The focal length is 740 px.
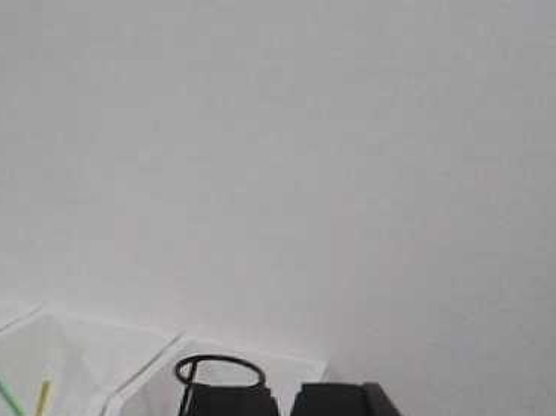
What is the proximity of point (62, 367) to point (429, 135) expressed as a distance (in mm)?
455

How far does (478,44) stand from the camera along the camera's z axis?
0.686 meters

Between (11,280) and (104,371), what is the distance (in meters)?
0.145

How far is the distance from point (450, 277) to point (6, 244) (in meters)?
0.471

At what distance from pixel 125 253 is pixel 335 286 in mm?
225

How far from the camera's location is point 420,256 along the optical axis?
2.368ft

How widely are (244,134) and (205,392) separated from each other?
63.8 centimetres

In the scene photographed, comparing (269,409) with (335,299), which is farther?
(335,299)

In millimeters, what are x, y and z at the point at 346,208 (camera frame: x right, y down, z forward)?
(67, 0, 730)

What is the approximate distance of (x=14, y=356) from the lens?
73.2 centimetres

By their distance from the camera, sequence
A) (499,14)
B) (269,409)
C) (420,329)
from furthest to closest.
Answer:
(420,329)
(499,14)
(269,409)

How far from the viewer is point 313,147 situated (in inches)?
28.69

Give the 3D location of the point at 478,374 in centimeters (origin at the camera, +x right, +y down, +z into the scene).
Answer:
(19.7, 16.4, 72.5)

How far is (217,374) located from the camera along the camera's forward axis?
2.267 ft

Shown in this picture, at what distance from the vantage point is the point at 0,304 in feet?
2.680

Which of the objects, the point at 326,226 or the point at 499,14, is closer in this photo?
the point at 499,14

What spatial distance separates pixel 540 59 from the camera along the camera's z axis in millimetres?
678

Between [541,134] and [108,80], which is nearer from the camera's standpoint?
[541,134]

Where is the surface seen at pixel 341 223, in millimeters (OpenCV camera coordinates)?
(63, 15, 733)

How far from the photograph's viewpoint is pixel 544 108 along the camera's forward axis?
2.238 ft

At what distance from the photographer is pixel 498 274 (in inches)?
27.91

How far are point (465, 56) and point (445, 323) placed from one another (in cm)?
25.6

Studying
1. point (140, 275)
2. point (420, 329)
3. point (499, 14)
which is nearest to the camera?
point (499, 14)
